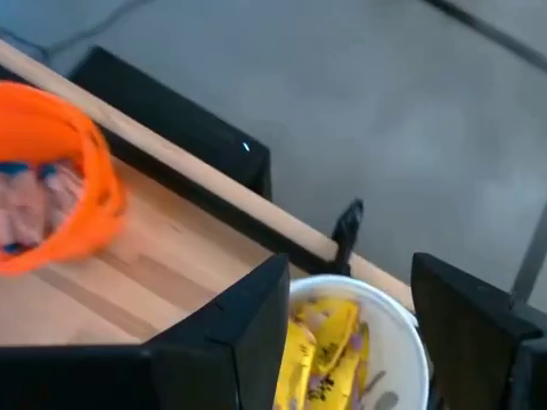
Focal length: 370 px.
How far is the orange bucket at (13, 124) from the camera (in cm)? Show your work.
Real size ≈ 14.0 cm
Opposite edges: (36, 89), (36, 267)
Size in the image = 267 - 89 = 178 px
Distance = focal length · real size / size in the image = 370 · 14.0 / 178 = 29.1 cm
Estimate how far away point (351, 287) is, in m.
0.29
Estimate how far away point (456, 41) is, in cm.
152.0
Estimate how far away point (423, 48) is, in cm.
149.2
